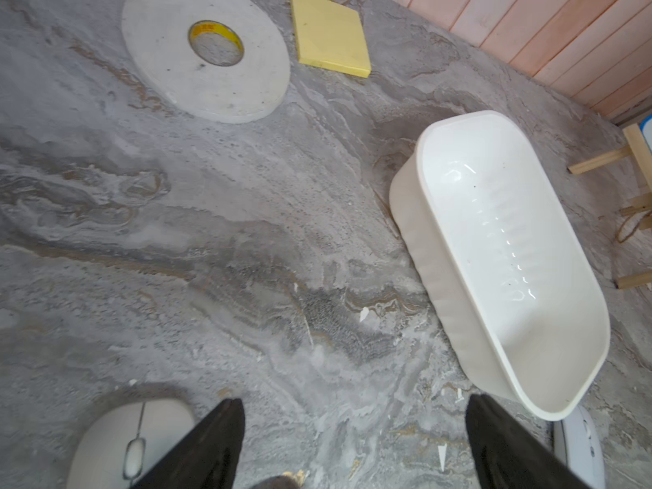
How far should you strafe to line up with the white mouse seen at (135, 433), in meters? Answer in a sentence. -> The sideways correction needed to align the end effector with the white mouse seen at (135, 433) is 0.115 m to the left.
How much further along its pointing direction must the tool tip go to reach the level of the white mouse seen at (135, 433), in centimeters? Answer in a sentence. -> Ignoring sideways offset, the white mouse seen at (135, 433) is ahead of the fingertips along the tool axis by 2.5 cm.
